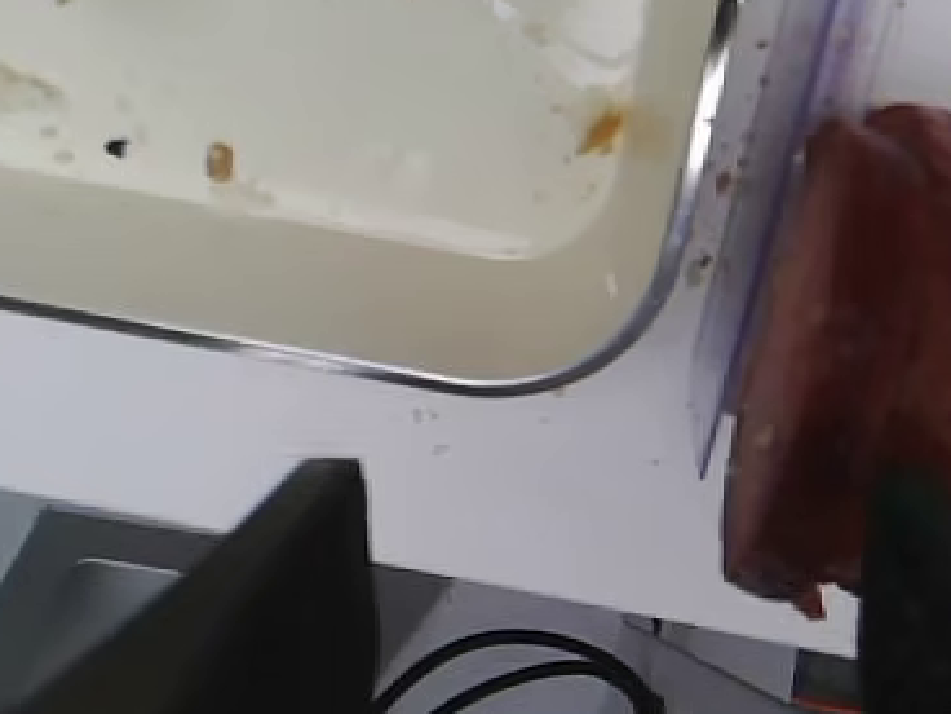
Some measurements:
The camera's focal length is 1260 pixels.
How far must the end effector travel sideways and vertically to aim directly at the meat patties near 934,371, in inches?

Right: 1.4 inches / up: 0.2 inches

What is the distance between the camera and the meat patties near 934,371, in inches?

About 5.6 inches

